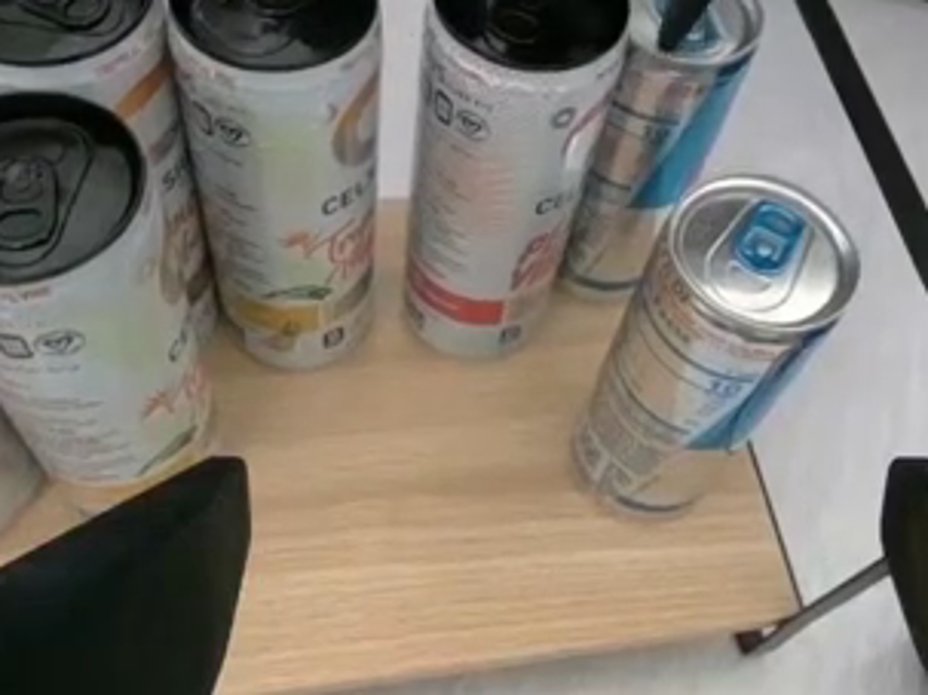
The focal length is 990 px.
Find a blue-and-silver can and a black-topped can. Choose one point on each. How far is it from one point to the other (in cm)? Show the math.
Blue-and-silver can: at (742, 298), depth ≈ 25.8 cm
Black-topped can: at (26, 197), depth ≈ 22.0 cm
Gap in the image plane ≈ 17.1 cm
Depth gap = 25.8 - 22.0 = 3.8 cm
Straight-line distance = sqrt(gap in the image plane^2 + depth gap^2) = sqrt(17.1^2 + 3.8^2) = 17.5 cm
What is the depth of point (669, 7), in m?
0.28
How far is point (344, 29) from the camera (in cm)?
25.8
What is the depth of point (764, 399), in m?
0.29
